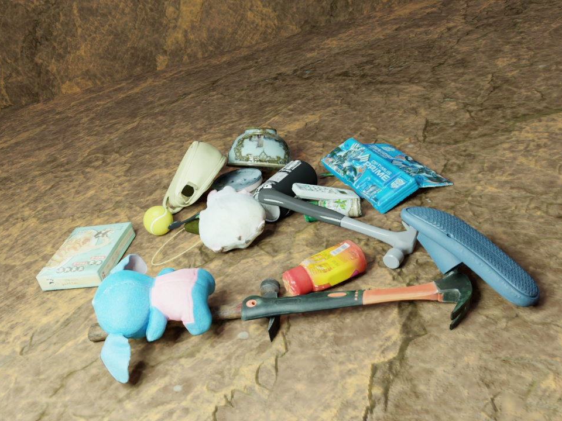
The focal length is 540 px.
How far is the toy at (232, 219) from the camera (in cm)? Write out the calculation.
Opposite edges: (198, 219), (265, 219)
Real size ~ 13.3 cm
Size in the image = 265 - 198 = 67 px
Depth = focal length * real size / size in the image = 540 * 13.3 / 67 = 107.2 cm
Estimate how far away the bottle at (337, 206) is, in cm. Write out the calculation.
Opposite edges: (304, 216), (361, 211)
Real size ~ 11.3 cm
Size in the image = sqrt((361 - 304)**2 + (216 - 211)**2) = 57 px
Depth = focal length * real size / size in the image = 540 * 11.3 / 57 = 107.1 cm
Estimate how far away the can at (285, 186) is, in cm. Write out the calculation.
Opposite edges: (264, 208), (313, 168)
Real size ~ 13.3 cm
Size in the image = sqrt((313 - 264)**2 + (208 - 168)**2) = 63 px
Depth = focal length * real size / size in the image = 540 * 13.3 / 63 = 114.0 cm
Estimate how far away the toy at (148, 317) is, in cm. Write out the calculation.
Opposite edges: (127, 256), (127, 381)
Real size ~ 19.7 cm
Size in the image = 381 - 256 = 125 px
Depth = focal length * real size / size in the image = 540 * 19.7 / 125 = 85.1 cm
